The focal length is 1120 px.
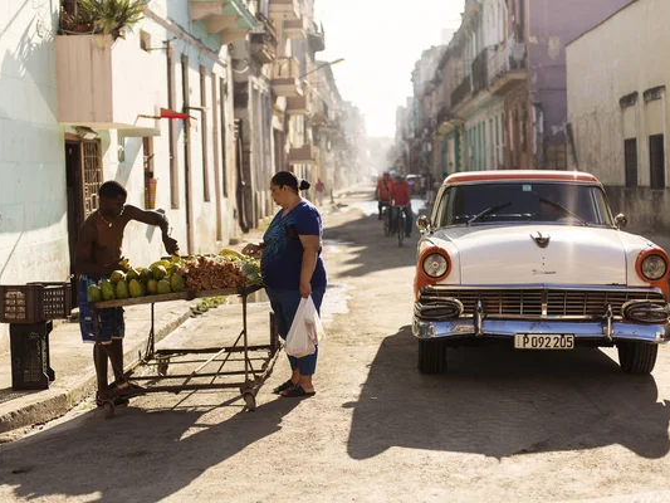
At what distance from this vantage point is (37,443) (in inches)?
274

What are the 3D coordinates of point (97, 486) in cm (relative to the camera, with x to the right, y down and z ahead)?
(-123, 121, 580)

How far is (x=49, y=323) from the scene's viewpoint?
8.33 meters

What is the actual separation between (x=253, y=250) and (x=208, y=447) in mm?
2185

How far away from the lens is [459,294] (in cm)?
810

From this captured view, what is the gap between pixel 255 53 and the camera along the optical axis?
32621 mm

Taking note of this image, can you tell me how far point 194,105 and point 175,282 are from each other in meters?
14.1

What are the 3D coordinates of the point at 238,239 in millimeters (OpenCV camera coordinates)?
(-2220, -274, 25668)

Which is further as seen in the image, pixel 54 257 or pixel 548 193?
pixel 54 257

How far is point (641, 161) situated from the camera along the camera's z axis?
24715 mm

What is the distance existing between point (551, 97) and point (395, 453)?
2955cm

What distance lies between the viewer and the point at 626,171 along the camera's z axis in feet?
86.6

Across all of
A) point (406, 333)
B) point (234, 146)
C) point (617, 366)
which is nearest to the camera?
point (617, 366)

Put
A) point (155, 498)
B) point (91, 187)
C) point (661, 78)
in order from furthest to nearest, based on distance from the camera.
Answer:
point (661, 78)
point (91, 187)
point (155, 498)

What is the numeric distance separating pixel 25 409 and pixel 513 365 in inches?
150

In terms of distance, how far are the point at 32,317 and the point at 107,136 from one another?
6.45 metres

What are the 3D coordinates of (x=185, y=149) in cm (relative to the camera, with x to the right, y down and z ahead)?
(-271, -186, 2031)

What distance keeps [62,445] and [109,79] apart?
611 cm

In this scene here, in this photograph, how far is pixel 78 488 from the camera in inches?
228

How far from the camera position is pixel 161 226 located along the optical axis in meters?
8.03

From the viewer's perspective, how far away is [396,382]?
831cm

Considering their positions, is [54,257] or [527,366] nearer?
[527,366]

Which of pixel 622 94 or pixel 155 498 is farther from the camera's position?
pixel 622 94
